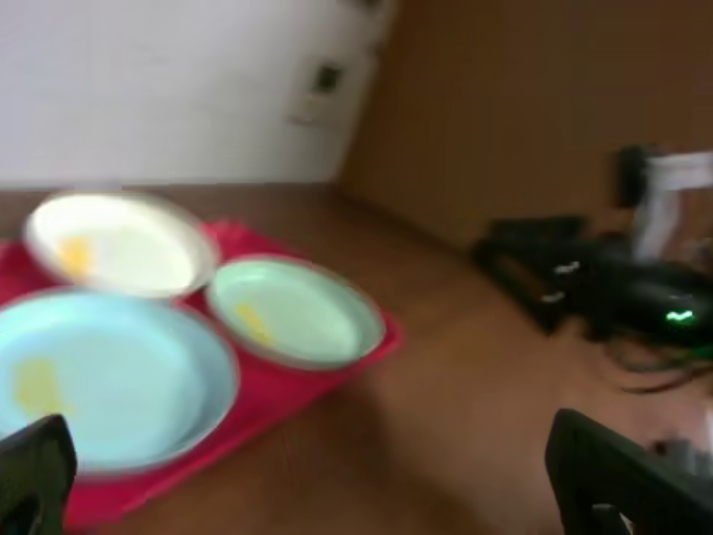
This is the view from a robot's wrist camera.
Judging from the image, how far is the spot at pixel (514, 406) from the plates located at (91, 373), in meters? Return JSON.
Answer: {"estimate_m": 0.408}
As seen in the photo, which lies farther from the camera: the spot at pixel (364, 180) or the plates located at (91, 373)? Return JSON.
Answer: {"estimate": "spot at pixel (364, 180)"}
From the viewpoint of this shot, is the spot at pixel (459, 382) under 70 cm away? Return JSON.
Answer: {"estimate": true}
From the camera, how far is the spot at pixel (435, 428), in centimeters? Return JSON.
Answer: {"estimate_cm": 43.6}
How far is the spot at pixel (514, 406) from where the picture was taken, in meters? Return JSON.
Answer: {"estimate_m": 0.519}
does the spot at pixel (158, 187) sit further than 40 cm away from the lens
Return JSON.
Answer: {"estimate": true}
